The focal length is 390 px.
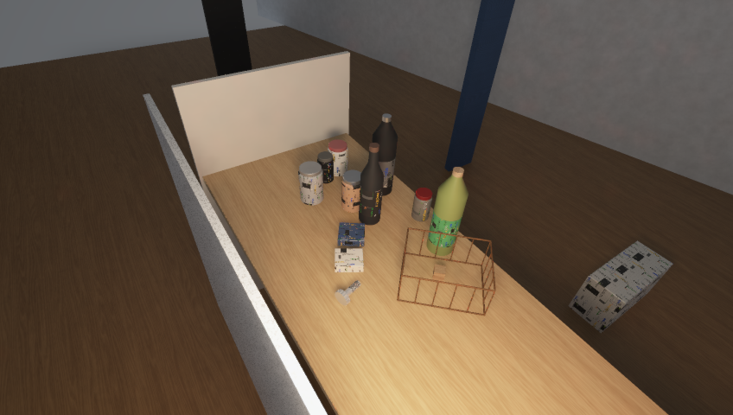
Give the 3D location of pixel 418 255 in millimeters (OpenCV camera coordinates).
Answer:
(167, 154, 1253)

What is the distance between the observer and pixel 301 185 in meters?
1.363

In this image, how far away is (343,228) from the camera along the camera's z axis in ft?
4.253

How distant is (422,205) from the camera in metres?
1.319

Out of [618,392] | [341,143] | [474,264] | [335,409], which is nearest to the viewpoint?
[335,409]

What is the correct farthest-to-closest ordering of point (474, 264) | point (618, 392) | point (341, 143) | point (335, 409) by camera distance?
point (341, 143) > point (474, 264) > point (618, 392) > point (335, 409)

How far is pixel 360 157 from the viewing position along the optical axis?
5.423 feet

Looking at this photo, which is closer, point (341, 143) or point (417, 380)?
point (417, 380)

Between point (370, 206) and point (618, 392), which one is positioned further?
point (370, 206)

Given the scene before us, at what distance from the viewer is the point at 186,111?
4.368 ft

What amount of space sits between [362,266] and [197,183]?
52.0 centimetres

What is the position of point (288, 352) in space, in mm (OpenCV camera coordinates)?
(-125, 231, 625)

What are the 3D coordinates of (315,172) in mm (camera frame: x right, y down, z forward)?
(-174, -119, 1325)

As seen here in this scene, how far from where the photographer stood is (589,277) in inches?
76.20

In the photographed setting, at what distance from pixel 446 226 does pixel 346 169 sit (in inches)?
20.84

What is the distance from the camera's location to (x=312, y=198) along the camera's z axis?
138.5 cm

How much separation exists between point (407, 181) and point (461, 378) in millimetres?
2000

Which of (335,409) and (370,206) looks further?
(370,206)

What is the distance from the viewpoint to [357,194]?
133.8cm

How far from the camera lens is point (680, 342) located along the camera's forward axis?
197.4 cm

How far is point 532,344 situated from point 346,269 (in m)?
0.554

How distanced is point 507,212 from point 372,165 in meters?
1.736

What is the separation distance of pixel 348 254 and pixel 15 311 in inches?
73.71
